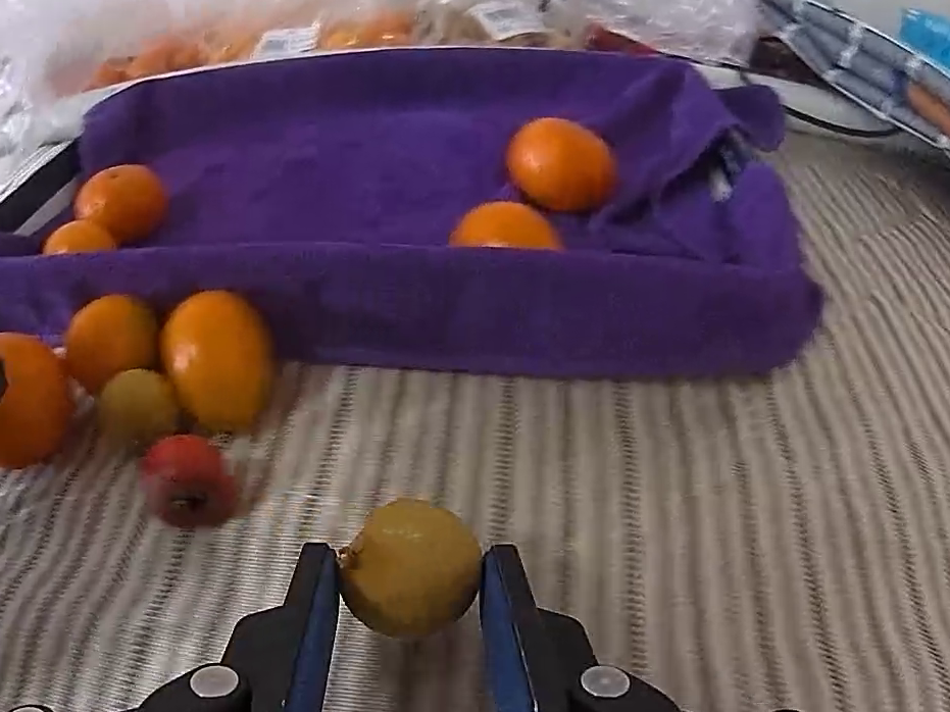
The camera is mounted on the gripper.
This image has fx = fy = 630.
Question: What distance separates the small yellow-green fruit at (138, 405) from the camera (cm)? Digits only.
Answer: 16.9

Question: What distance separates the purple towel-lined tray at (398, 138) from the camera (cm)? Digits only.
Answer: 29.3

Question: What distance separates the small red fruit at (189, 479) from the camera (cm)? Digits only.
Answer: 15.1

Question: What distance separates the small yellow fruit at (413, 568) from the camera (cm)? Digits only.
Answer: 11.2

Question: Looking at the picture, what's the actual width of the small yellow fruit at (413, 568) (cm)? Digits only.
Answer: 2.5

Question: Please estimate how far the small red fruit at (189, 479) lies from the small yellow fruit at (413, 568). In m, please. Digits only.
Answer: 0.069

